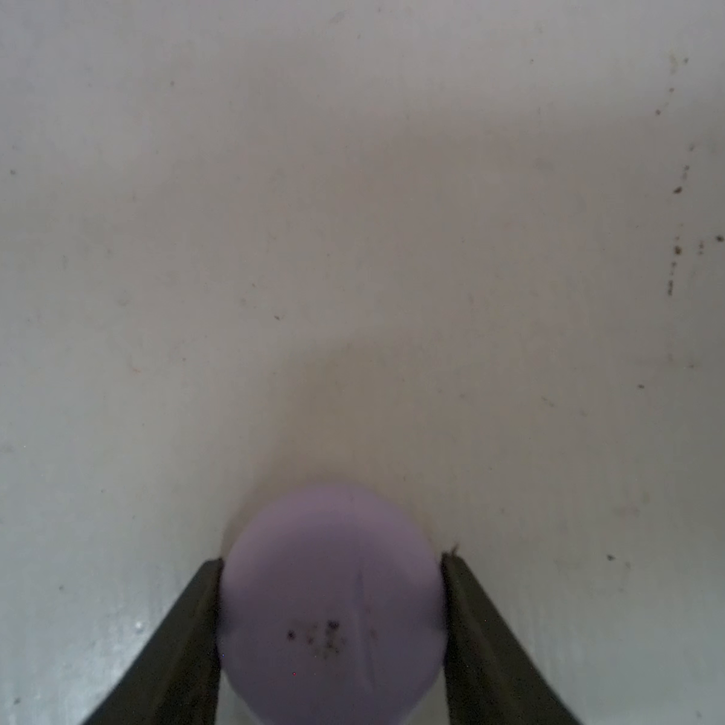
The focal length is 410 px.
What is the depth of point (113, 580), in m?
0.098
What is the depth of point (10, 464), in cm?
9.8
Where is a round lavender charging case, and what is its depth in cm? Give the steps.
Location: (330, 638)
Endpoints: (220, 604), (444, 604)
Apparent size = 444 - 220 = 224 px
Physical size ~ 4.7 cm
Distance = focal length * physical size / apparent size = 410 * 4.7 / 224 = 8.6 cm
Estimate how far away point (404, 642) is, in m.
0.081
